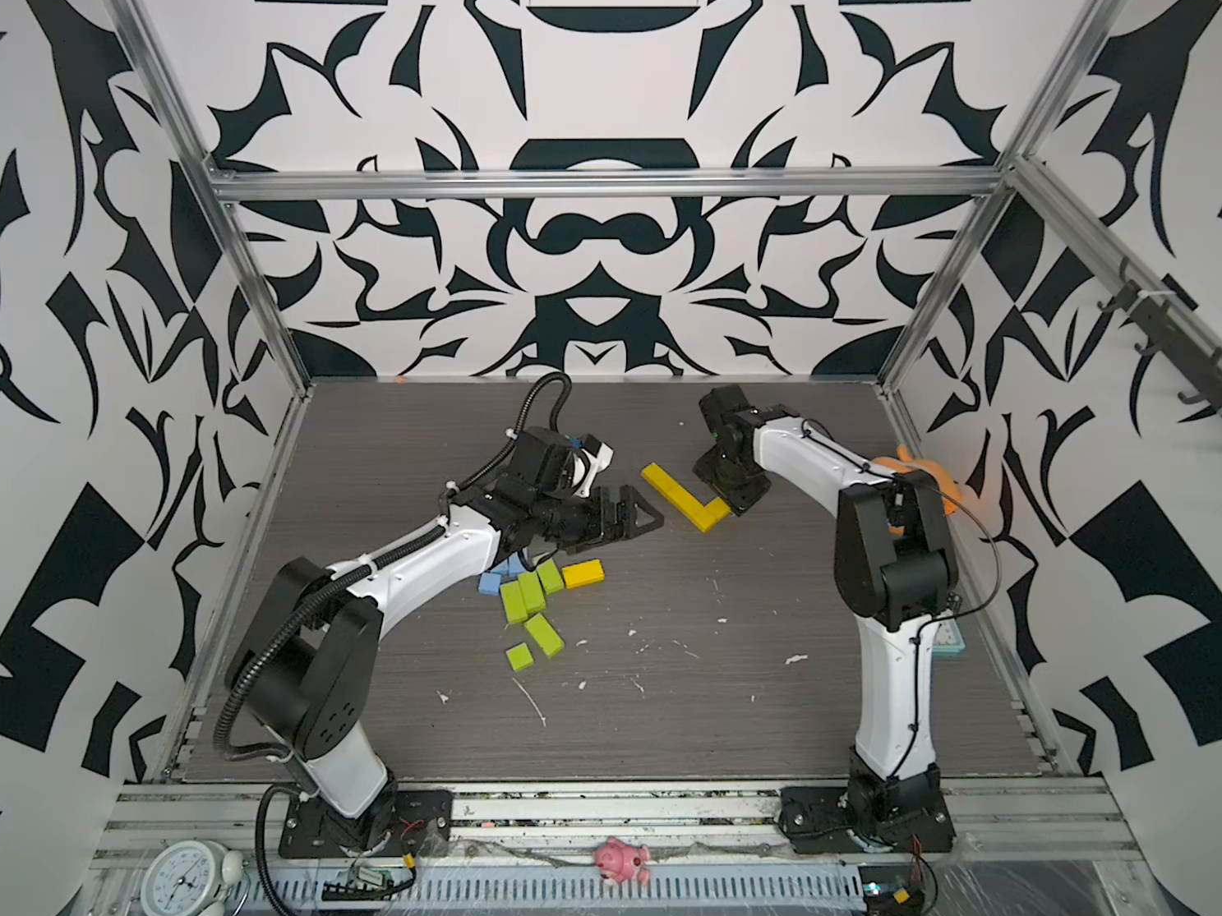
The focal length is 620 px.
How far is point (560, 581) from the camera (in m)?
0.95
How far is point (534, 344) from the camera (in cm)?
121.1
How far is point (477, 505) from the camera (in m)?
0.65
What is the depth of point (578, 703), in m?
0.85
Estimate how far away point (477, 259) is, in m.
1.07
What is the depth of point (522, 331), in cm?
118.7
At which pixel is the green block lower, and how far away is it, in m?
(538, 628), 0.902 m
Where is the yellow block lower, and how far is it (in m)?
(575, 576), 0.957 m
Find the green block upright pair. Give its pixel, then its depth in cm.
(521, 598), 93.1 cm
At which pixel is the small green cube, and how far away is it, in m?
(518, 655), 0.880 m
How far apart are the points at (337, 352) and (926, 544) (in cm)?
104.1
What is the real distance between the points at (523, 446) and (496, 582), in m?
0.33
